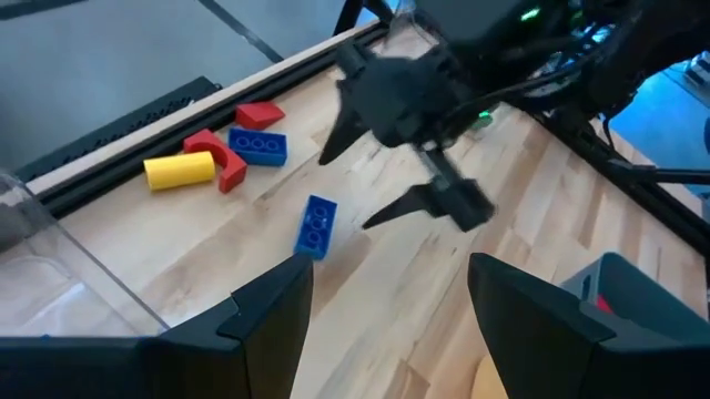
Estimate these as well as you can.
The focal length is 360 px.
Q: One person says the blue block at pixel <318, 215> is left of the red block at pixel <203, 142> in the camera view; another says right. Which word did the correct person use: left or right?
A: right
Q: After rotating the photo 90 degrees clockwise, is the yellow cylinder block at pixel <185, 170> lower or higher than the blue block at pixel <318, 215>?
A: higher
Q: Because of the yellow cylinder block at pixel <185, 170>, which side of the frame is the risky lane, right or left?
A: left
